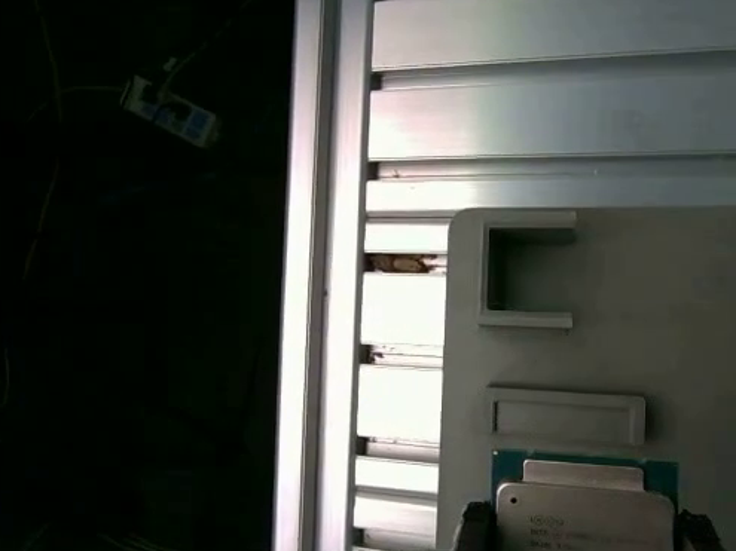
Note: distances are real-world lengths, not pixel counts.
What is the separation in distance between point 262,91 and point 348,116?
0.869 m

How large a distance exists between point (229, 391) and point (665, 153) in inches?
37.49

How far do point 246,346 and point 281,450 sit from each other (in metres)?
0.829

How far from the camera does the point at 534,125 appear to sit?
237 millimetres

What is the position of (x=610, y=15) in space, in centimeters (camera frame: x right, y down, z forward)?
(9.4, -10.1, 23.1)

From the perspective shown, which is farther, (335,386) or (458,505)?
(335,386)

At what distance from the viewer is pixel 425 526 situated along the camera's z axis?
233 millimetres

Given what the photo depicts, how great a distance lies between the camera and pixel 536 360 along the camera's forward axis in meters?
0.222

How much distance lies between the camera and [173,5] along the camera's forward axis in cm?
114.0

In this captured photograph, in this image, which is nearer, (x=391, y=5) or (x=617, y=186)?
(x=617, y=186)

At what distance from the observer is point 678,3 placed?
0.224 meters

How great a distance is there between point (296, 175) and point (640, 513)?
0.616 ft

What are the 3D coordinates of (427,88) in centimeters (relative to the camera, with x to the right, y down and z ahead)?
(2.5, -7.8, 25.2)

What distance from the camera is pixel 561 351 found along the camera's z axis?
0.720 ft

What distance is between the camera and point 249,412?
41.33 inches

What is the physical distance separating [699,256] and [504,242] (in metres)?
0.069

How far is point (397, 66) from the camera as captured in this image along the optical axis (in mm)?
255

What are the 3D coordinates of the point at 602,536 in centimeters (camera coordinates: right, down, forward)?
(5.4, 6.0, 13.0)

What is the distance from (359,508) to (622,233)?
0.501 ft

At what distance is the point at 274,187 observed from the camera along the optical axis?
1056 mm

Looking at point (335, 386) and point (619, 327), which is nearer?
point (619, 327)
